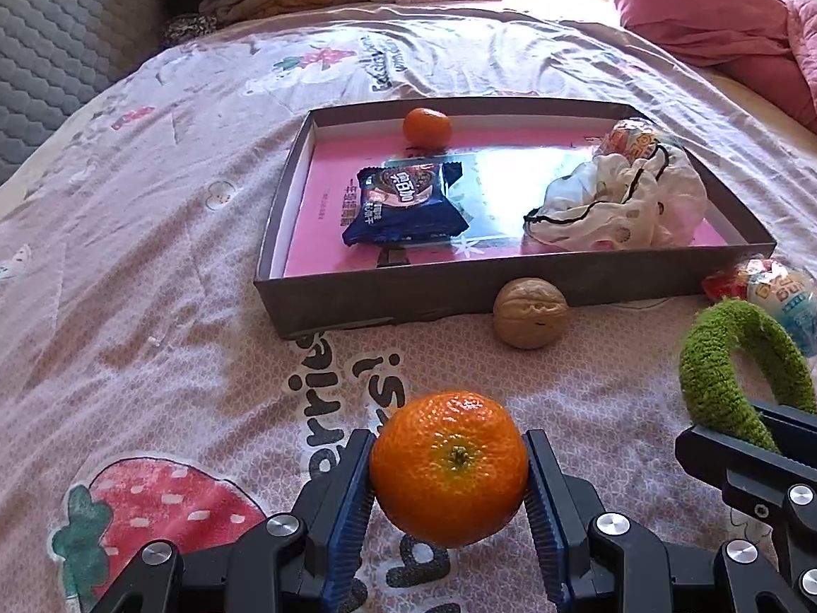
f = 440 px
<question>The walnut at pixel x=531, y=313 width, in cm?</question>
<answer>Maybe 3.5 cm.</answer>
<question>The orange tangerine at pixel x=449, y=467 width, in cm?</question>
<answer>Maybe 3.9 cm.</answer>
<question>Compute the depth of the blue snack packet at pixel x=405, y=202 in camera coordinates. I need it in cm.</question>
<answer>Somewhere near 23.3 cm.</answer>
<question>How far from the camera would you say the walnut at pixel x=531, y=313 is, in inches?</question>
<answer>Somewhere near 7.3 in.</answer>
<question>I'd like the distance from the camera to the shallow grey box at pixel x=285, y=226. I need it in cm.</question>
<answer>I'd say 23.8 cm.</answer>
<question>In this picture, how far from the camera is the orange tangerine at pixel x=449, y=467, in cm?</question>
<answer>Looks like 9.4 cm.</answer>
